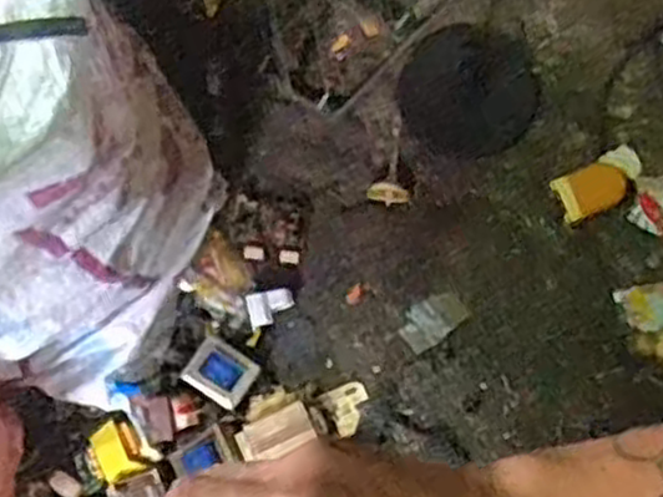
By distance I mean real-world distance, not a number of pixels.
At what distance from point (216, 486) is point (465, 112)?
561 mm

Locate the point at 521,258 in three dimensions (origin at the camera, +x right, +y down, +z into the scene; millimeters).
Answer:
(157, 8, 749)

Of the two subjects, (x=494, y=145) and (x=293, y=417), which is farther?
(x=494, y=145)

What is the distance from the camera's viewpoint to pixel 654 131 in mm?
763

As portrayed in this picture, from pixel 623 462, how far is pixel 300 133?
559 mm

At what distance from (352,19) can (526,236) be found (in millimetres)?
265

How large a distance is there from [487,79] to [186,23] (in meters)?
0.266

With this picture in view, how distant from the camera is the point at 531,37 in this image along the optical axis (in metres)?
0.812

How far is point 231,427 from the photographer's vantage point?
708mm

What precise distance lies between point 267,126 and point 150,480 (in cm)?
31.8

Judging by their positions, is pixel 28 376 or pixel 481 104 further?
pixel 481 104

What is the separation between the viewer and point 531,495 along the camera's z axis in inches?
11.49

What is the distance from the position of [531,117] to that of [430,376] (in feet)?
0.793

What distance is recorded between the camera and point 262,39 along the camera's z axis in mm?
815

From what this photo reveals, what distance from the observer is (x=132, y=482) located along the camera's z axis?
692 millimetres

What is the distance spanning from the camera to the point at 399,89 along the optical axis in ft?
2.637

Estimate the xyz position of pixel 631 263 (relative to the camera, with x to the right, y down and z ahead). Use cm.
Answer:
(24.5, 1.2, 73.5)

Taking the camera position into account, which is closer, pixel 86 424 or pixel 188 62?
pixel 86 424

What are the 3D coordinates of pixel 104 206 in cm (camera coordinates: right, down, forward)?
(-12.2, -2.2, 49.9)

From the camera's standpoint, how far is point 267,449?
2.260 feet

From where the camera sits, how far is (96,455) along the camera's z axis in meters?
0.706
